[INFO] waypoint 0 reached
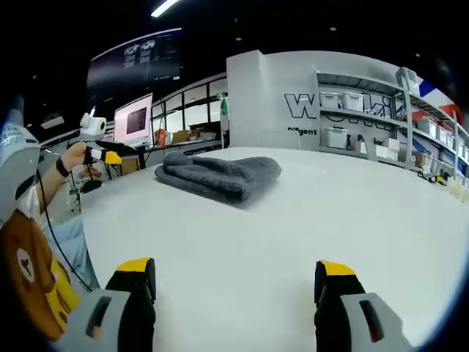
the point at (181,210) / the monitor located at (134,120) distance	682 mm
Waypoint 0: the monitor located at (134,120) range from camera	619 mm
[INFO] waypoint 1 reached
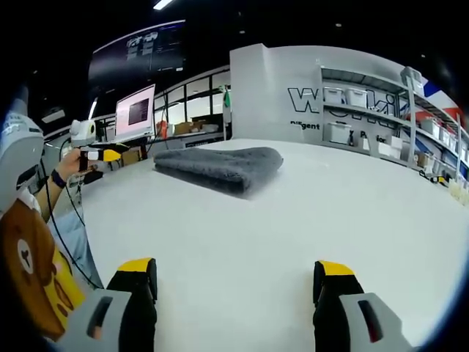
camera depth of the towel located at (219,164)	324 mm
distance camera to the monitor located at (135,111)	606 mm
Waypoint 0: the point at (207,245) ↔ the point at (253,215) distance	88 mm
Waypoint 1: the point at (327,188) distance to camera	281 mm
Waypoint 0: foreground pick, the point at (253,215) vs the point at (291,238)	The point at (291,238)
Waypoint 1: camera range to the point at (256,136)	2705 mm
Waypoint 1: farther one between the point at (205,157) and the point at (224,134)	The point at (224,134)
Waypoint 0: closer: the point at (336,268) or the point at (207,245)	The point at (336,268)
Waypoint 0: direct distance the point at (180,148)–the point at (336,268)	2342 mm
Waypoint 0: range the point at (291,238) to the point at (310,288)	76 mm
